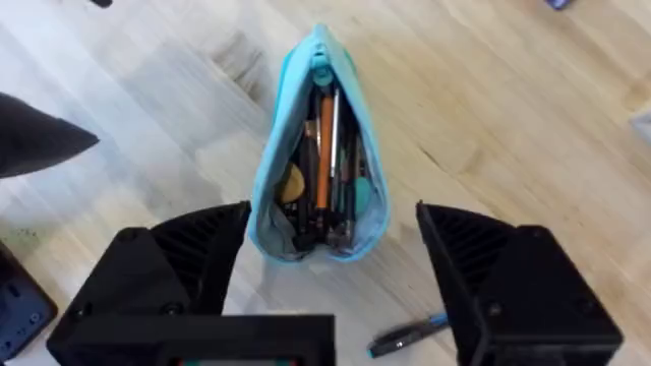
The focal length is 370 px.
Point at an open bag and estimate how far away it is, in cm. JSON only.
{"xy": [267, 188], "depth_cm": 30.8}
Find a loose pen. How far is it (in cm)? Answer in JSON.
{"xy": [407, 333], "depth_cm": 36.4}
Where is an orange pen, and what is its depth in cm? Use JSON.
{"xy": [326, 153], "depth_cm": 35.7}
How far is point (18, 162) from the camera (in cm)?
16.0
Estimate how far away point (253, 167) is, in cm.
39.7
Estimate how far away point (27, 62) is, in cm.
41.5
